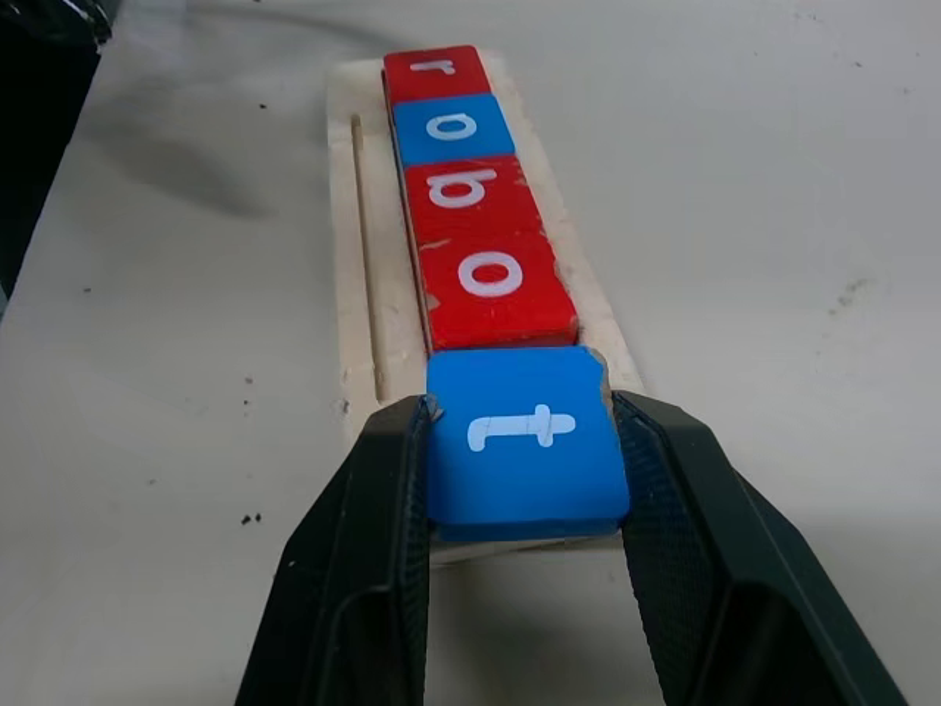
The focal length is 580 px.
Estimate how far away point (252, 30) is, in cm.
22.1
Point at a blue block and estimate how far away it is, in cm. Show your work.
Pixel: (524, 449)
Endpoints: (523, 349), (529, 539)
Apparent size = sqrt((529 - 523)**2 + (539 - 349)**2) = 190 px
Real size ~ 3.2 cm
Distance = focal length * real size / apparent size = 580 * 3.2 / 190 = 9.8 cm
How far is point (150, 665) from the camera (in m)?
0.091
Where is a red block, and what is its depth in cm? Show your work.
Pixel: (446, 72)
Endpoints: (385, 80), (482, 67)
Apparent size = sqrt((482 - 385)**2 + (80 - 67)**2) = 98 px
Real size ~ 3.1 cm
Distance = focal length * real size / apparent size = 580 * 3.1 / 98 = 18.3 cm
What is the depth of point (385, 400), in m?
0.118
